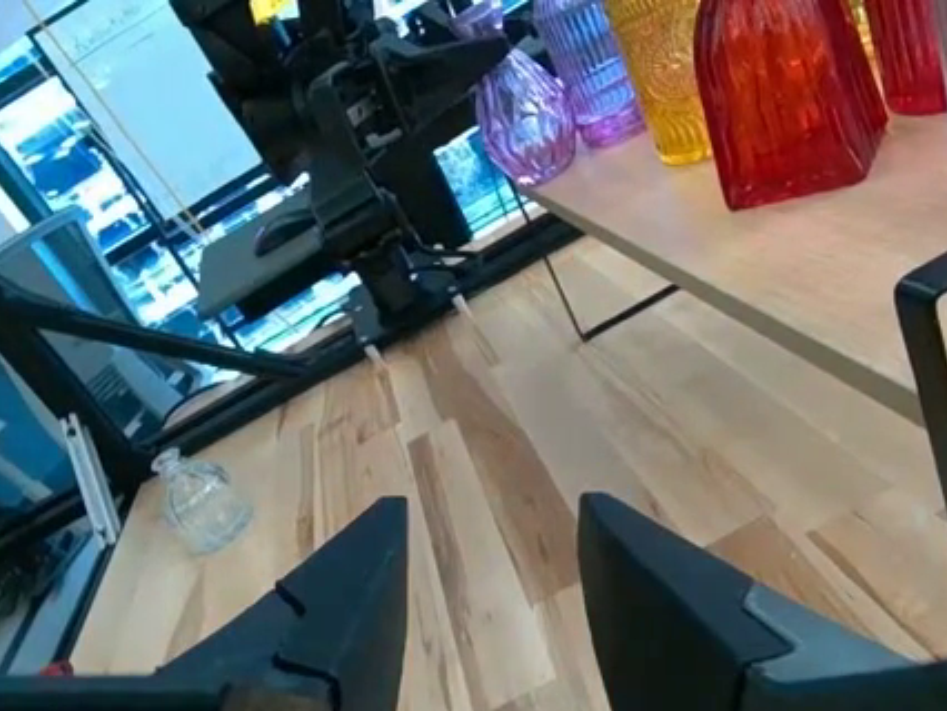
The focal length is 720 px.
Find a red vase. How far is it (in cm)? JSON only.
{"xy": [796, 114], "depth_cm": 26.3}
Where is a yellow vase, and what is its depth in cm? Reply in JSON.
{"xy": [668, 58], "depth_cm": 33.8}
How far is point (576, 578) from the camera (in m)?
0.381
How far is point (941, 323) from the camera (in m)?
0.150
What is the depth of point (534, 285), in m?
0.724
